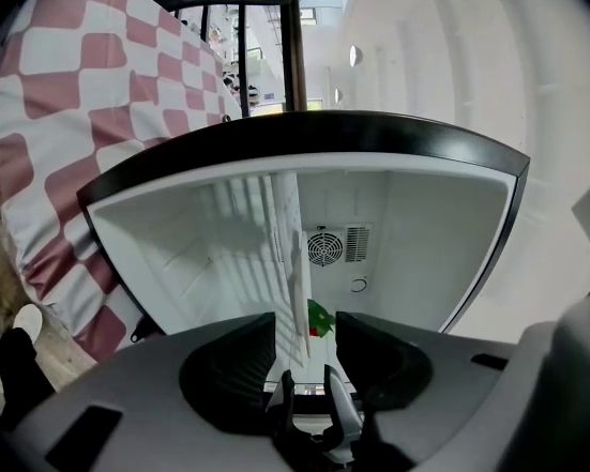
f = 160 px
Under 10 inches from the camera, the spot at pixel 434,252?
Yes.
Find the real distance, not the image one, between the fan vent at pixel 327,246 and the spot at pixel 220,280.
10.6 inches.
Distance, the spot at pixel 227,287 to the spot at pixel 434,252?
17.3 inches.
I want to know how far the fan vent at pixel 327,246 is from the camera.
12.8 inches.
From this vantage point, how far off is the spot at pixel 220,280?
14.7 inches.
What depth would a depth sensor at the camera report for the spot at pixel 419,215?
7.6 inches.
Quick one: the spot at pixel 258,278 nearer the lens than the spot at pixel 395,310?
No.
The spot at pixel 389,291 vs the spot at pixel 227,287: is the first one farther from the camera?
No.
